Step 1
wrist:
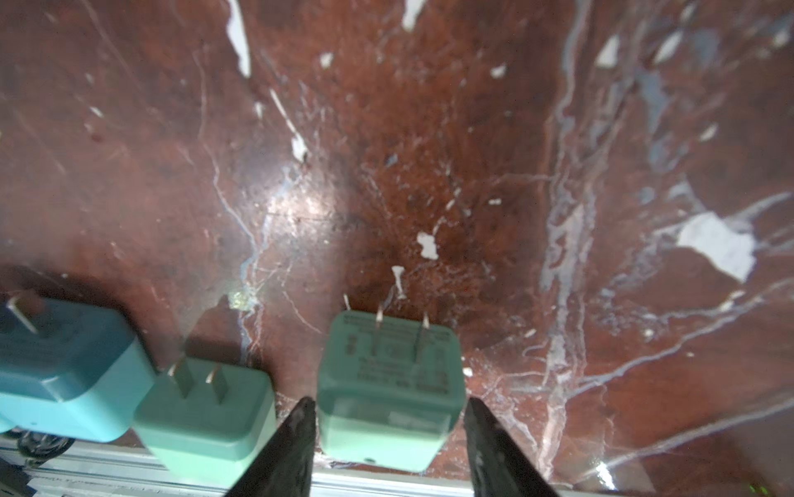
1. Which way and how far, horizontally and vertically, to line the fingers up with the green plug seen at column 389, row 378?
right: 0.002m, then up: 0.026m
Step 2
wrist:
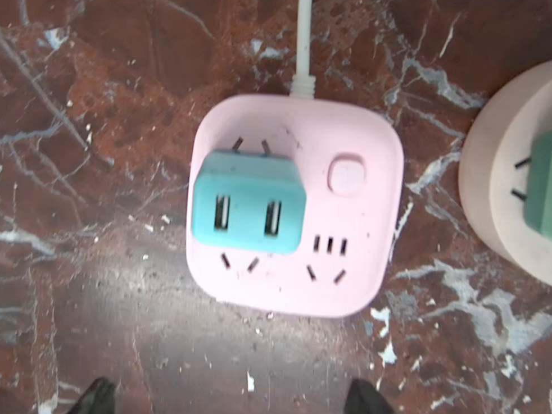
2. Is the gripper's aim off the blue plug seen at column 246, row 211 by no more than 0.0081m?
no
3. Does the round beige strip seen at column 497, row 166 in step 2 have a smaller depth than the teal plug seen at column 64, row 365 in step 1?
no
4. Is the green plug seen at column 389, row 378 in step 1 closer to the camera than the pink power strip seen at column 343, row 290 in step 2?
yes
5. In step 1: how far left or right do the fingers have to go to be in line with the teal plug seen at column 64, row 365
left: 0.099m
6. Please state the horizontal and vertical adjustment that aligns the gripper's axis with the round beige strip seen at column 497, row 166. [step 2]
right: 0.123m, then up: 0.016m
